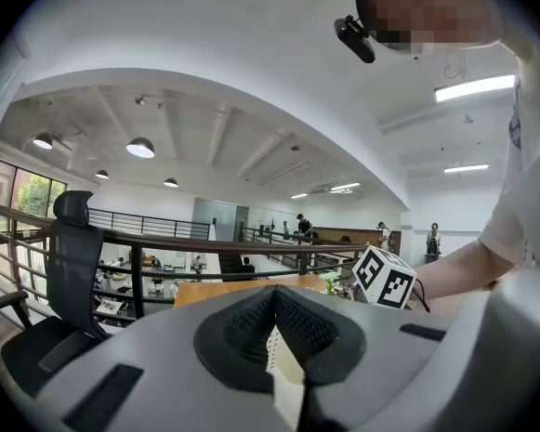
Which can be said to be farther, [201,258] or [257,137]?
[201,258]

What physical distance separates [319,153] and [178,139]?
4638mm

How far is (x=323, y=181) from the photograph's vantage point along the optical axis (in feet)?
18.623

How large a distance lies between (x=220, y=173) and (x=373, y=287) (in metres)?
6.728

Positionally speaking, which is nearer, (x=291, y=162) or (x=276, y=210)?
(x=291, y=162)

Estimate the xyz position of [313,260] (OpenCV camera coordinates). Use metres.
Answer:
(1.039, 1.067, 3.166)

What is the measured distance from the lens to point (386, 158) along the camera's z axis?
7.729ft

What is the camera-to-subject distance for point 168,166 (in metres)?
5.114

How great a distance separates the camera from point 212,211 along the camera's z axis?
607.2 centimetres

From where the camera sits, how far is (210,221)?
6054 mm

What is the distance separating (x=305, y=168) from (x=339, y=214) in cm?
257.6

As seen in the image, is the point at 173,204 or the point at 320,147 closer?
the point at 320,147

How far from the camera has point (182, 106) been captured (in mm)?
2593

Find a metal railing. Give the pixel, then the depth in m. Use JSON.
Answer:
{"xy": [204, 243], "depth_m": 0.845}

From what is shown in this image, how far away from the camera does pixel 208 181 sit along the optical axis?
19.319 ft

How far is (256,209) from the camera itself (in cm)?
645.2

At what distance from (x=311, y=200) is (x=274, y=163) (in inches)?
113.49

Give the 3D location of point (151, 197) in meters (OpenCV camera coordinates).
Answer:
(-5.058, -0.809, 4.993)
